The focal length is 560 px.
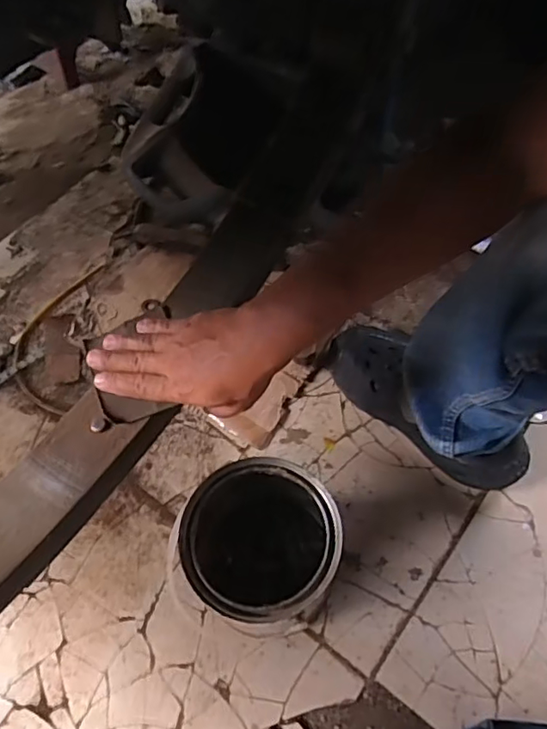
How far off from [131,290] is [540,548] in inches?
25.22

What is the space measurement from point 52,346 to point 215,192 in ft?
1.119

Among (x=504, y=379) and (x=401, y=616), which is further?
(x=401, y=616)

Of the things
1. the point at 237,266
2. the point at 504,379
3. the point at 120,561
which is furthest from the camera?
the point at 120,561

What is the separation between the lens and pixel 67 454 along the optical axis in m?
0.453

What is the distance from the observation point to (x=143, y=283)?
846mm

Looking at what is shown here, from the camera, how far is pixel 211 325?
1.464 ft

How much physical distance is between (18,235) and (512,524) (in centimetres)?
84.2

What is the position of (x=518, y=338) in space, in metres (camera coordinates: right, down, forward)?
(0.165, -0.018, 0.376)

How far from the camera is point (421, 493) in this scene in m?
0.679

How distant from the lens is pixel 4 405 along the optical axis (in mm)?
758

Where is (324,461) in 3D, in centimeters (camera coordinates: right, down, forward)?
(6.5, 12.3, 71.1)

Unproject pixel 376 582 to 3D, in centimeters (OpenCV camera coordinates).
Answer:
(11.6, 24.6, 63.1)

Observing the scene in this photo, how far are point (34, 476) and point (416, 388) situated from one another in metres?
0.387

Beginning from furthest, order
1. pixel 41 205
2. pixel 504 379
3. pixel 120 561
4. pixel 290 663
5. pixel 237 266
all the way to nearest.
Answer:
pixel 41 205 > pixel 120 561 > pixel 290 663 > pixel 237 266 > pixel 504 379

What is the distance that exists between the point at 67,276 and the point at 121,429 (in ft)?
1.587

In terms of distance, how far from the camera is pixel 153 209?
91.2 cm

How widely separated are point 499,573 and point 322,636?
0.210m

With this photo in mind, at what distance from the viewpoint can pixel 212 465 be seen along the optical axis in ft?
2.327

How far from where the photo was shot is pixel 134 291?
2.748 ft

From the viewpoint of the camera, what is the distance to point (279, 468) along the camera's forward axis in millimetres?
555

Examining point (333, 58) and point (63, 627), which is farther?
point (63, 627)
